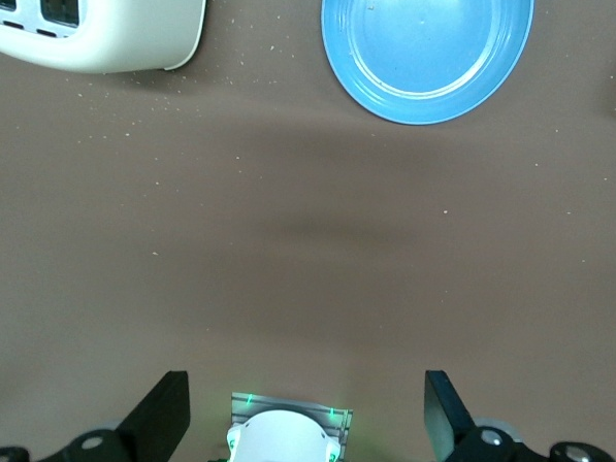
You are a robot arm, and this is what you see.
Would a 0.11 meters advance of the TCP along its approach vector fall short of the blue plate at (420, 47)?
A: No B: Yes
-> B: Yes
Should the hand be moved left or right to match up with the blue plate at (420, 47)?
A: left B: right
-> B: right
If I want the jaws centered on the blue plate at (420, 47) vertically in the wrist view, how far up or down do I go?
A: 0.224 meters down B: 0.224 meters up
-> B: 0.224 meters up
